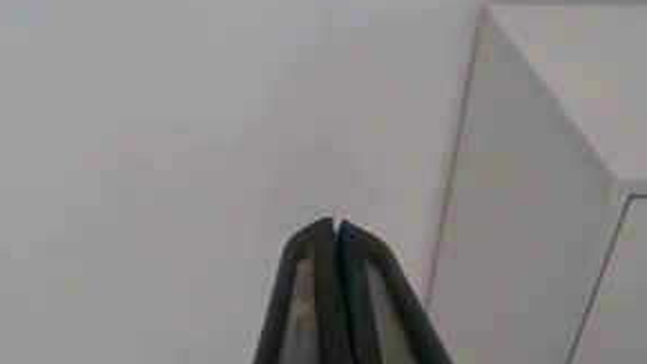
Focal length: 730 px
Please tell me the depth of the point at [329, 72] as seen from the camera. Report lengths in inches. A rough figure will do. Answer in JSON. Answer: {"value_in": 23}
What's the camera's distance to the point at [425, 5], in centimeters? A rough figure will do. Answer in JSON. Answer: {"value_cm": 56}
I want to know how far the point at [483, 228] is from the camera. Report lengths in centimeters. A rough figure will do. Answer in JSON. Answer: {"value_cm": 54}
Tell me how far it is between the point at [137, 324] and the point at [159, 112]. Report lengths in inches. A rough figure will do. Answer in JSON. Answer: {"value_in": 9}
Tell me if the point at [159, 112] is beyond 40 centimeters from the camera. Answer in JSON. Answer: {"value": true}
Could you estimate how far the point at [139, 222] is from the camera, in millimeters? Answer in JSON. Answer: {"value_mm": 630}
